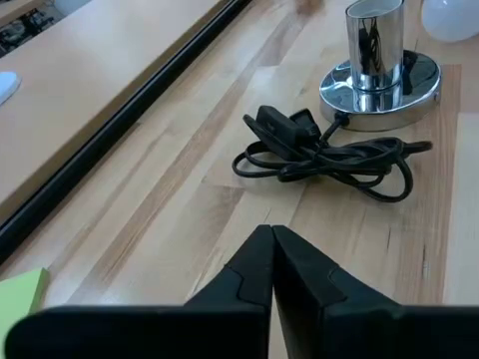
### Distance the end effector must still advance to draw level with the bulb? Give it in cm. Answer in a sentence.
Measured along the approach axis, the fingertips are short of the bulb by 23.0 cm.

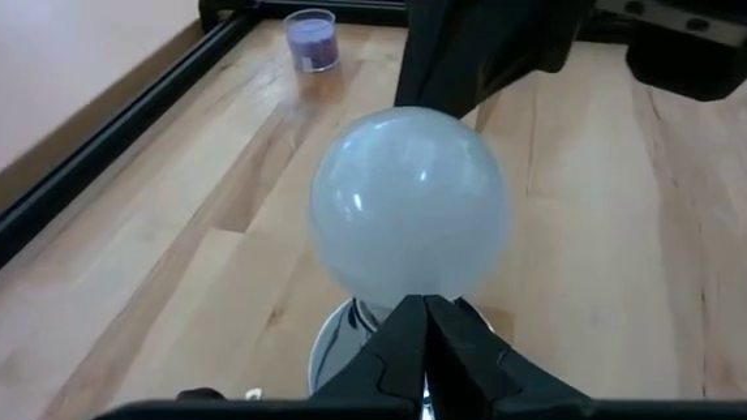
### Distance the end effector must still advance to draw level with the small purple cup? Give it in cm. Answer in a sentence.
Measured along the approach axis, the fingertips are short of the small purple cup by 37.2 cm.

